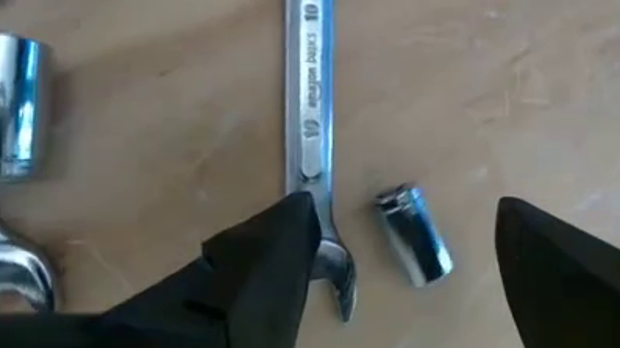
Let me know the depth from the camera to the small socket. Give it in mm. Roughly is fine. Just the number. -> 103
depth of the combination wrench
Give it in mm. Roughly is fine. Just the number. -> 103
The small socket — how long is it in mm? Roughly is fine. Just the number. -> 21
